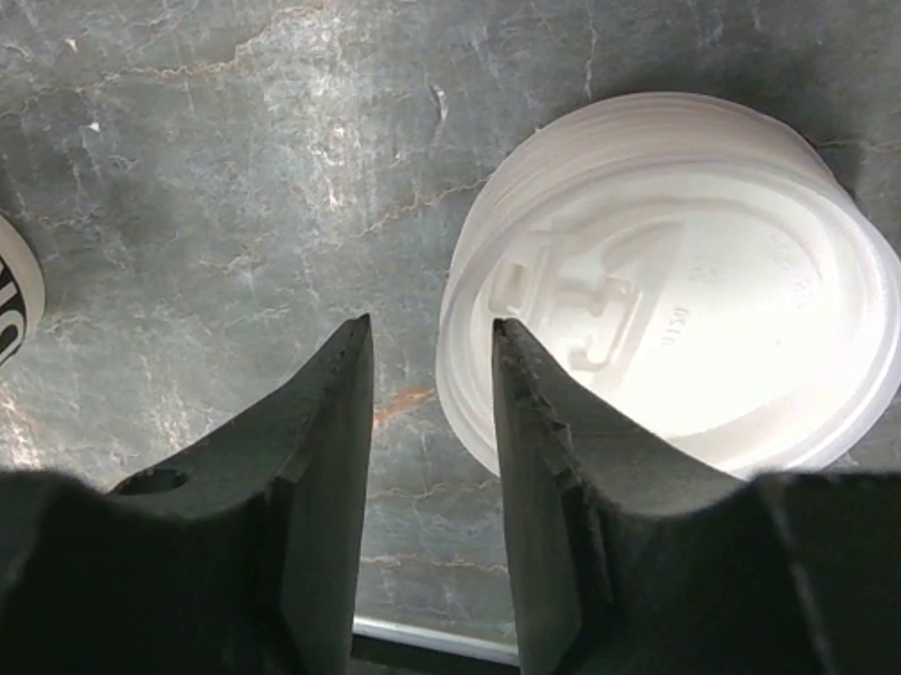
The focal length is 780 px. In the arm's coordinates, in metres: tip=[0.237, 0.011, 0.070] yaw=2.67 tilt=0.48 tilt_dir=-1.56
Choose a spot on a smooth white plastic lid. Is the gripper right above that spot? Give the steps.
Smooth white plastic lid: at (668, 236)
Spot straight below the gripper: (441, 312)
Error right in the image ≈ 0.042 m
Error up in the image ≈ 0.019 m
Image right, in the arm's axes = (cos(yaw), sin(yaw)) = (cos(2.67), sin(2.67)) = (-0.891, 0.454)
Image up, in the arm's axes = (-sin(yaw), cos(yaw)) = (-0.454, -0.891)
Move = error right × image right + error up × image up = 0.042 × (-0.891, 0.454) + 0.019 × (-0.454, -0.891) = (-0.046, 0.002) m
Goal = tip + move = (0.237, 0.011) + (-0.046, 0.002) = (0.191, 0.013) m
Length of the move = √((-0.046)² + 0.002²) = 0.046 m
Lined up (within 0.02 m)? 0.046 ≥ 0.02, so no
